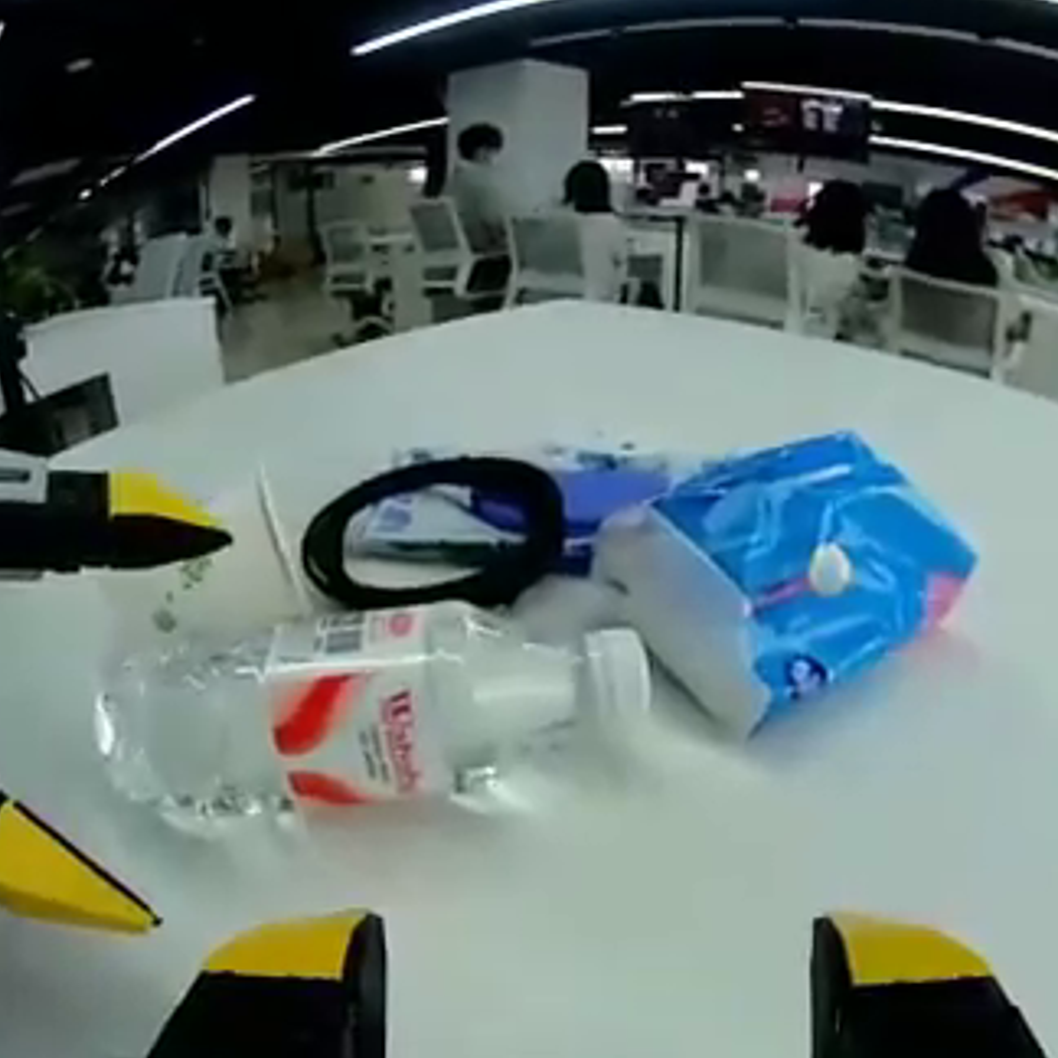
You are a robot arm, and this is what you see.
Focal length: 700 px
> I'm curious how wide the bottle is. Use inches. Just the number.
2.4
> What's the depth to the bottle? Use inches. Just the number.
7.9
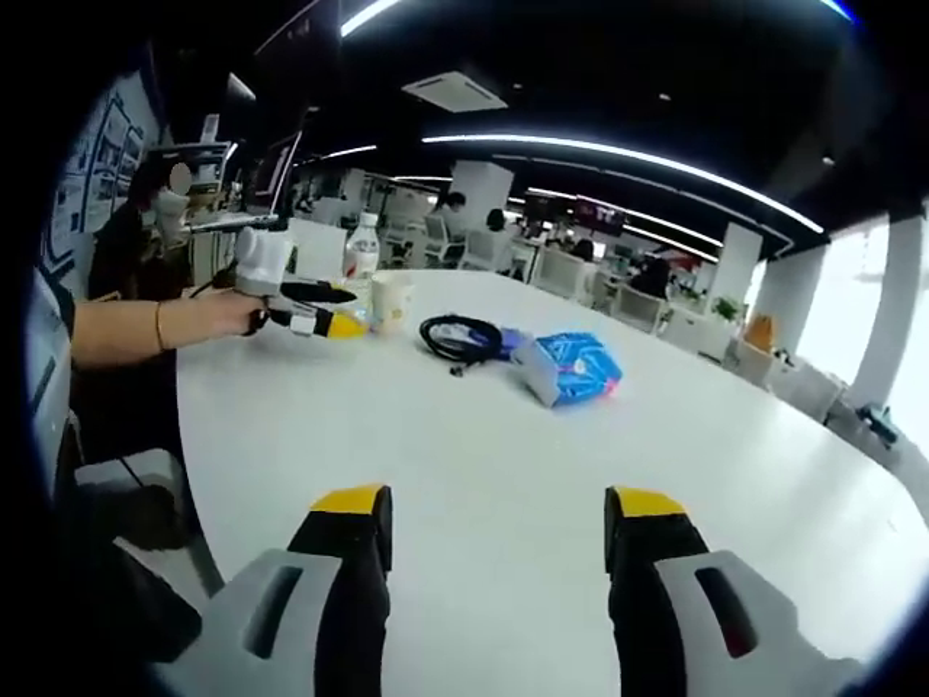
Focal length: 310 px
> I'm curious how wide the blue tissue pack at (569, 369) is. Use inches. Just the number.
3.8
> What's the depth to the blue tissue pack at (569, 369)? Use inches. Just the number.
15.6
